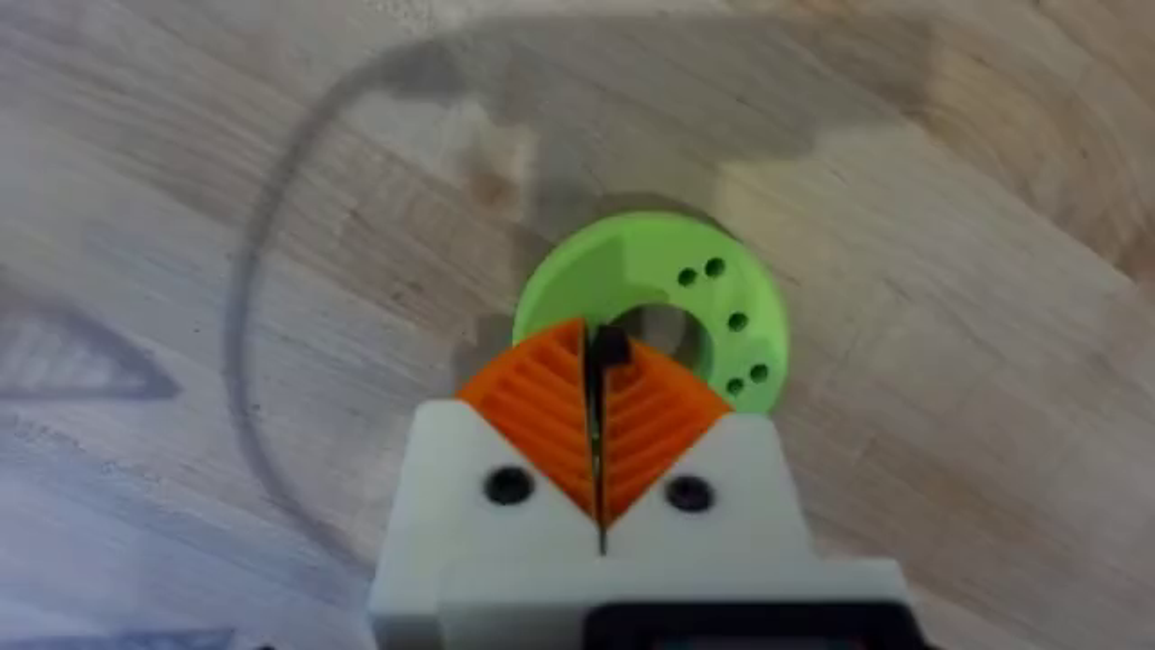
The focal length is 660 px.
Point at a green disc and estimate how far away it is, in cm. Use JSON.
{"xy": [724, 311], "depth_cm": 19.5}
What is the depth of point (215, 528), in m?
0.230
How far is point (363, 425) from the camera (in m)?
0.223
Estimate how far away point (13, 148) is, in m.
0.188
